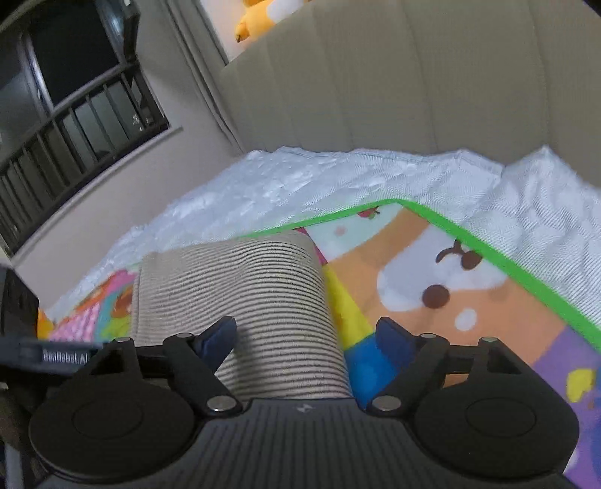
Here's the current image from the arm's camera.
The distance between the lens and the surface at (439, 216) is 25 centimeters.
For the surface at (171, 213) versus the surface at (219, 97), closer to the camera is the surface at (171, 213).
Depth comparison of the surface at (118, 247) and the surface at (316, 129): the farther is the surface at (118, 247).
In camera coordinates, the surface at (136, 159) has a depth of 134 centimeters.
